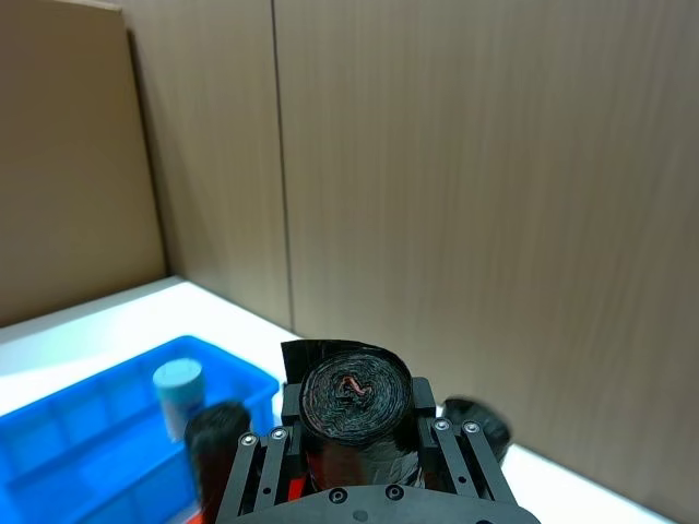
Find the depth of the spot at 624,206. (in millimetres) That's 340 millimetres.
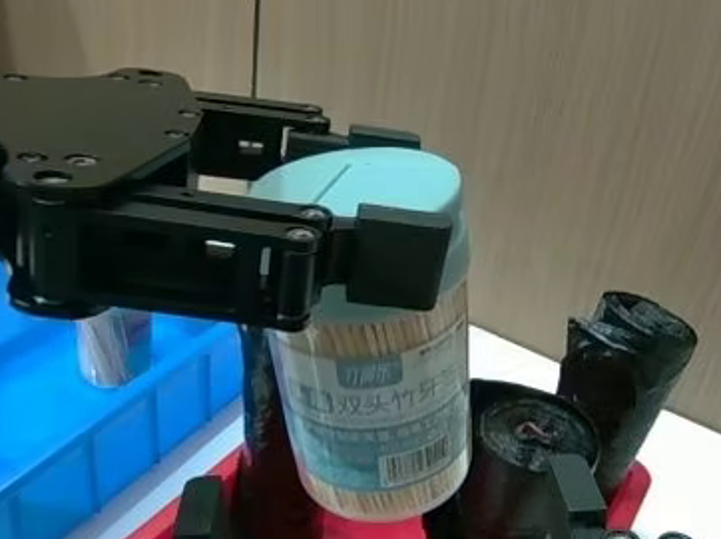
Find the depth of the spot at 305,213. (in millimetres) That's 142 millimetres.
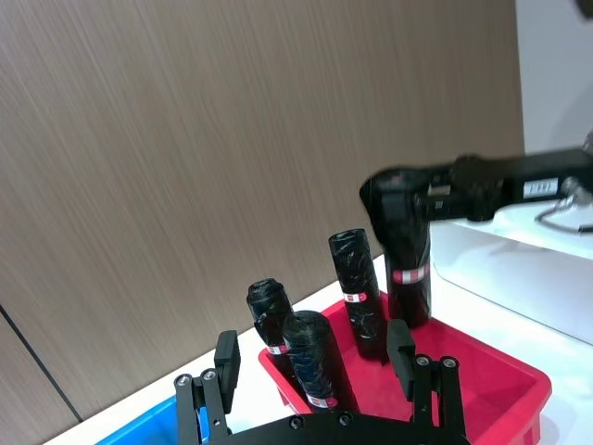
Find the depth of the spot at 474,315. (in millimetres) That's 484 millimetres.
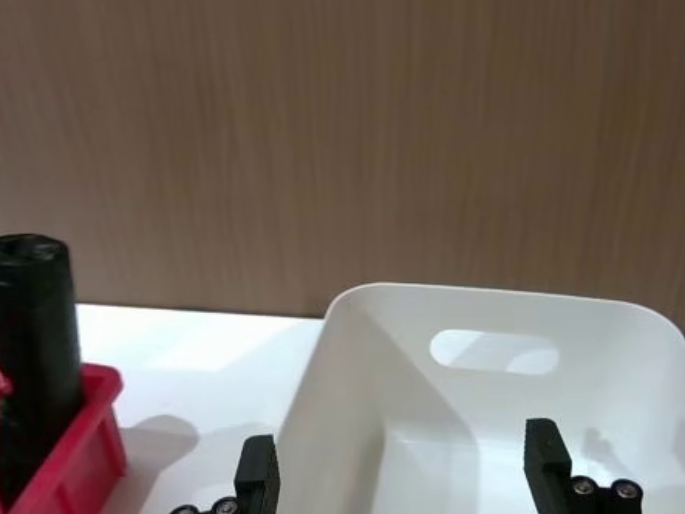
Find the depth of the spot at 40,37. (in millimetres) That's 454 millimetres.
